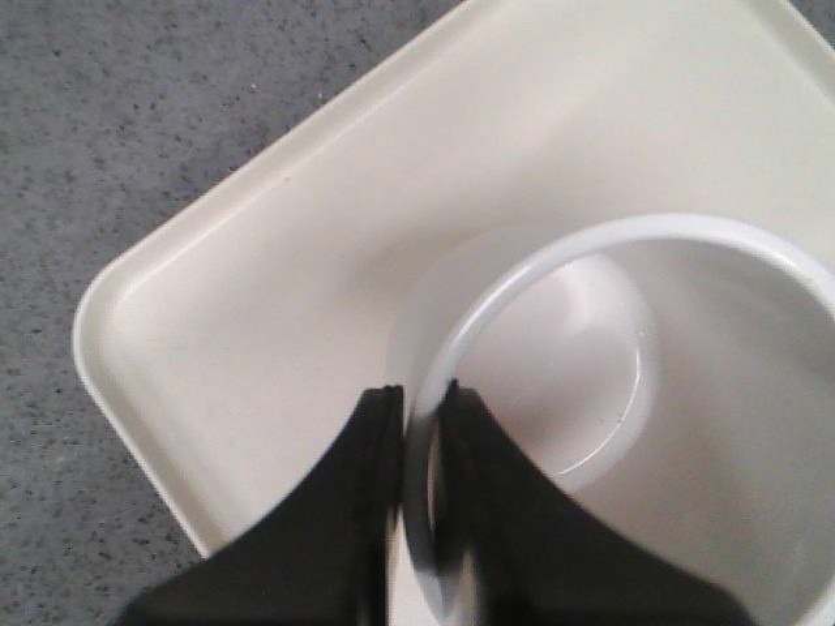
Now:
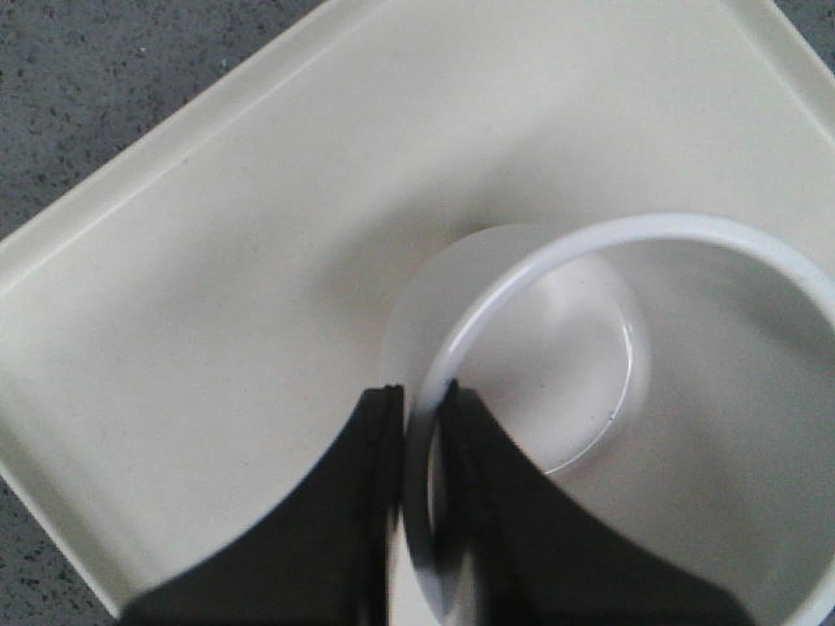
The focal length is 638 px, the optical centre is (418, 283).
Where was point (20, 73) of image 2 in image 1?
[152, 107]
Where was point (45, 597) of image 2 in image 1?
[153, 556]
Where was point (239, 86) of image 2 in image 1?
[333, 115]
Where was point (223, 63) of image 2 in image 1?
[320, 96]
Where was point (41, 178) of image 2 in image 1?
[166, 193]
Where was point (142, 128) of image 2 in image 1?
[251, 151]
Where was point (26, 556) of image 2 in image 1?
[140, 518]
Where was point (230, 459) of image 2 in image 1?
[316, 440]
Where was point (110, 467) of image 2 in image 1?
[214, 442]
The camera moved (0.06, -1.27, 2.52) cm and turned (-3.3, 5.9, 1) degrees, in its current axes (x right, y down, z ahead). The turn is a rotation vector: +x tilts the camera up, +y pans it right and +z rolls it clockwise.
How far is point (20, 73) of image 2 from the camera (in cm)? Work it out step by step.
In image 1: (152, 107)
Lens distortion: small
Without the rotation = (152, 107) rotated by (3.3, -5.9, -1) degrees = (62, 62)
Parallax in x = 62 - 20 = 42 px
Pixels from centre = 62 - 418 = -356 px
Depth = (focal length * move right - pixels from centre * move ahead) / parallax = (638 * 0.06 - (-356) * 2.52) / 42 = (38.28 - (-897.12)) / 42 = 935.4 / 42 = 22.3 cm
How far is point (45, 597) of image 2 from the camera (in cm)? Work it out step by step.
In image 1: (153, 556)
Lens distortion: small
Without the rotation = (153, 556) rotated by (3.3, -5.9, -1) degrees = (84, 531)
Parallax in y = 531 - 597 = -66 px
Pixels from centre = 531 - 283 = 248 px
Depth = (focal length * move down - pixels from centre * move ahead) / parallax = (638 * (-1.27) - 248 * 2.52) / (-66) = (-810.26 - 624.96) / (-66) = -1435.22 / (-66) = 21.7 cm
